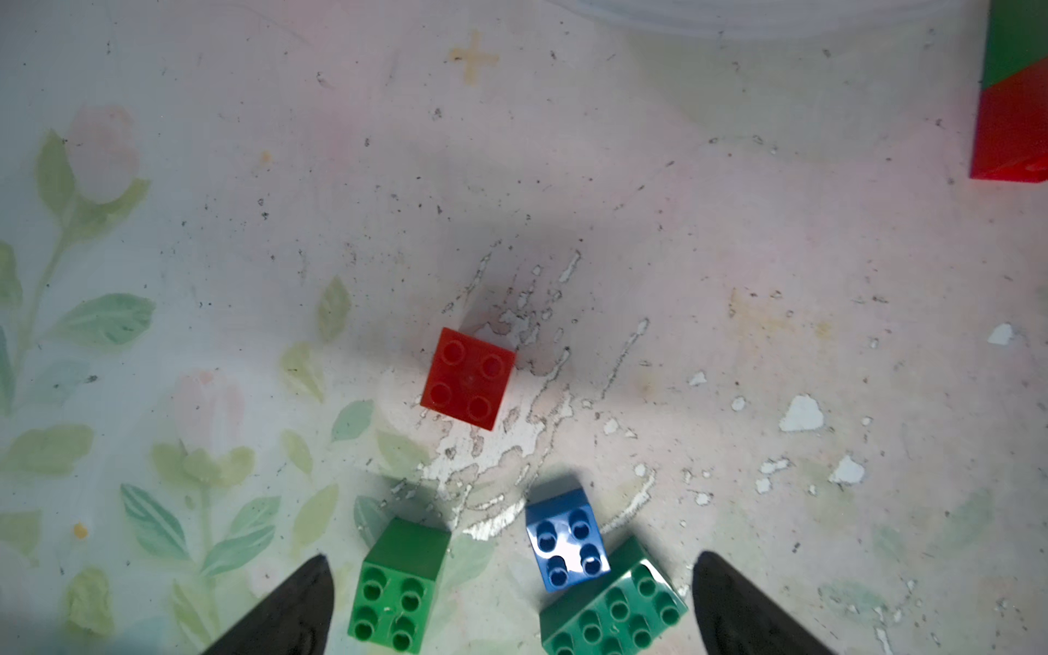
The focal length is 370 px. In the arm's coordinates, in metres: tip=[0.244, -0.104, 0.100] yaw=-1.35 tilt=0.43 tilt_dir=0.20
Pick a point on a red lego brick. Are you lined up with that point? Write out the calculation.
Red lego brick: pixel (471, 369)
Spot straight below the gripper: (511, 449)
Gap right in the picture ≈ -0.015 m
Gap up in the picture ≈ 0.041 m
Picture right, in the arm's axes = (cos(yaw), sin(yaw)) = (cos(-1.35), sin(-1.35)) = (0.219, -0.976)
Picture up, in the arm's axes = (-sin(yaw), cos(yaw)) = (0.976, 0.219)
Move = gap right × picture right + gap up × picture up = -0.015 × (0.219, -0.976) + 0.041 × (0.976, 0.219) = (0.037, 0.024) m
New position = tip + move = (0.244, -0.104) + (0.037, 0.024) = (0.281, -0.080) m
Distance to move = √(0.037² + 0.024²) = 0.044 m
Lined up (within 0.02 m)? 0.044 ≥ 0.02, so no
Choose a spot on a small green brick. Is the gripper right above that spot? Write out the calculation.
Small green brick: pixel (405, 558)
Spot straight below the gripper: (511, 449)
Gap right in the picture ≈ -0.047 m
Gap up in the picture ≈ -0.038 m
Picture right, in the arm's axes = (cos(yaw), sin(yaw)) = (cos(-1.35), sin(-1.35)) = (0.219, -0.976)
Picture up, in the arm's axes = (-sin(yaw), cos(yaw)) = (0.976, 0.219)
Move = gap right × picture right + gap up × picture up = -0.047 × (0.219, -0.976) + (-0.038) × (0.976, 0.219) = (-0.047, 0.038) m
New position = tip + move = (0.244, -0.104) + (-0.047, 0.038) = (0.197, -0.066) m
Distance to move = √((-0.047)² + 0.038²) = 0.060 m
Lined up (within 0.02 m)? 0.060 ≥ 0.02, so no
